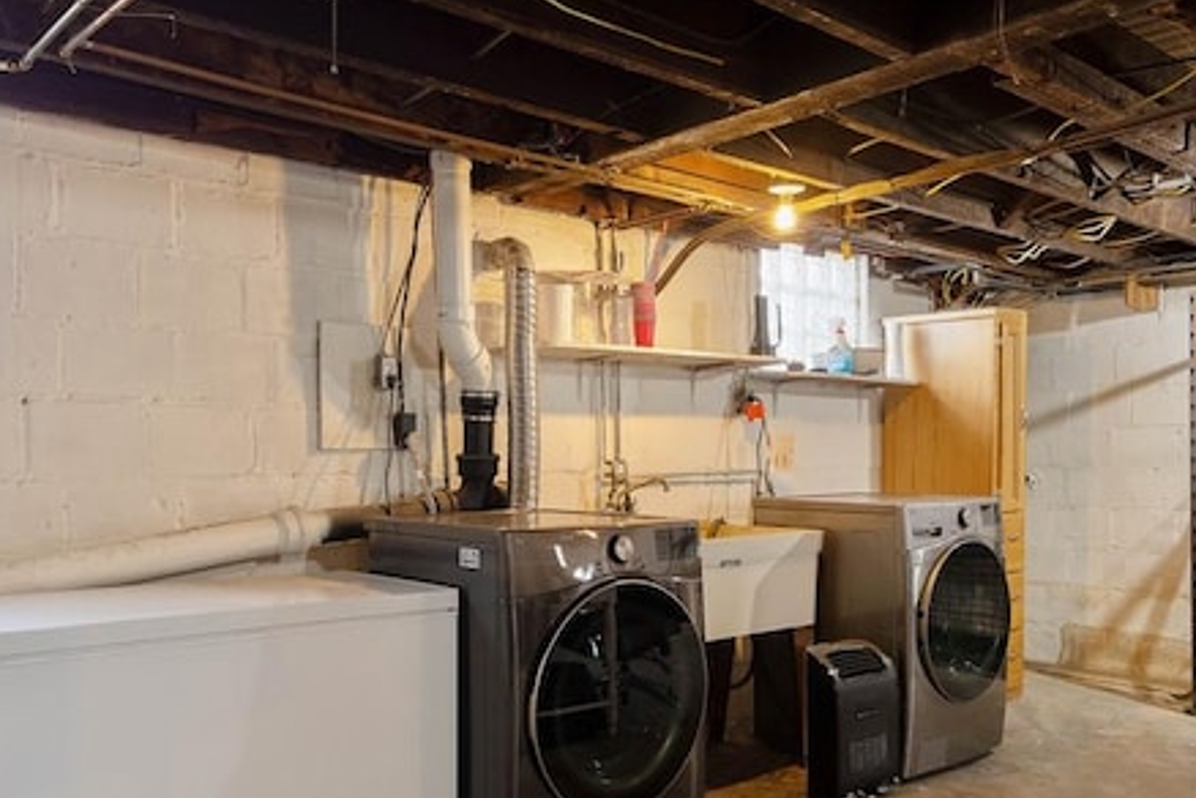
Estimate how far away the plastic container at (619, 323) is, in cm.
370.1
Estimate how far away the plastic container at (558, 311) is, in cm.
334.1
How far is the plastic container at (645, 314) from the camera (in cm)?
361.3
